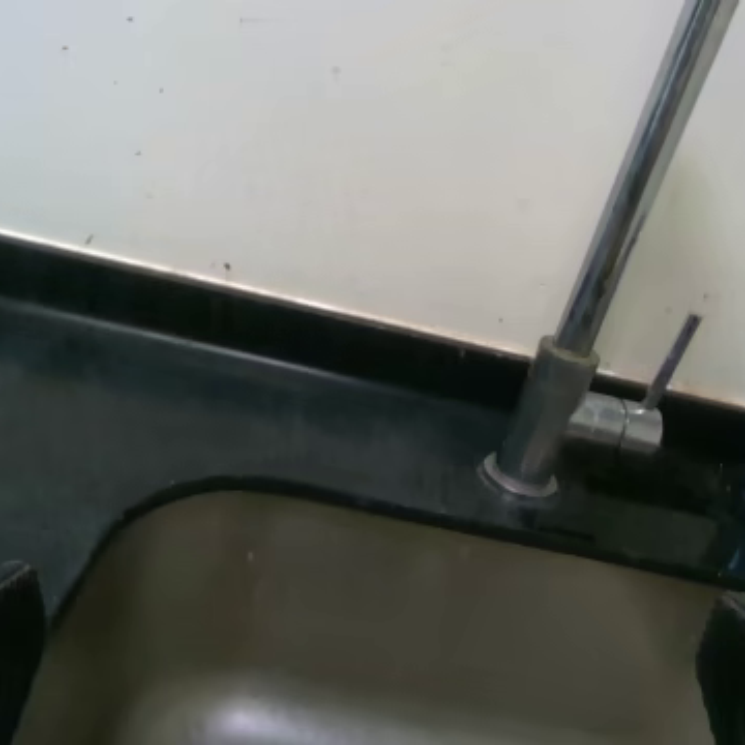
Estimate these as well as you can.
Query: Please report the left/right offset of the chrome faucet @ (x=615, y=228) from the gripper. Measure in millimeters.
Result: Right by 115 millimeters.
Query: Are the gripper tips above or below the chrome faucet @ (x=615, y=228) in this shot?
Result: Below.
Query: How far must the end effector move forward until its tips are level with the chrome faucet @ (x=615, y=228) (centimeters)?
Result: 30.5 centimeters.
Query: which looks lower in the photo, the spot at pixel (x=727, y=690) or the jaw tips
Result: The spot at pixel (x=727, y=690).
